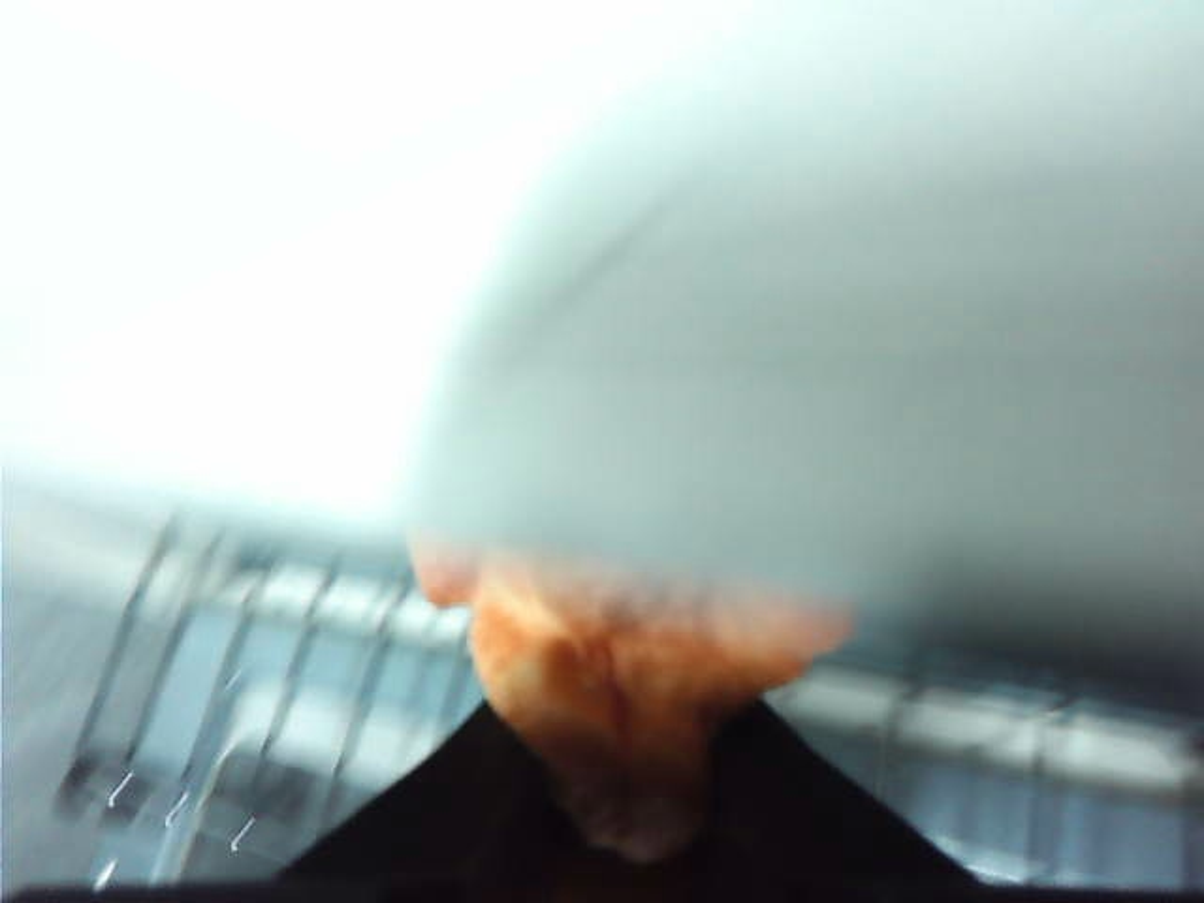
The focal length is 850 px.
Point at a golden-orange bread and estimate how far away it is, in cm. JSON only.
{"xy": [616, 668], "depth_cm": 8.2}
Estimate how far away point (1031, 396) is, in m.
0.09
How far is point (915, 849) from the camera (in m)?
0.07
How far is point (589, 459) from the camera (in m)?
0.10
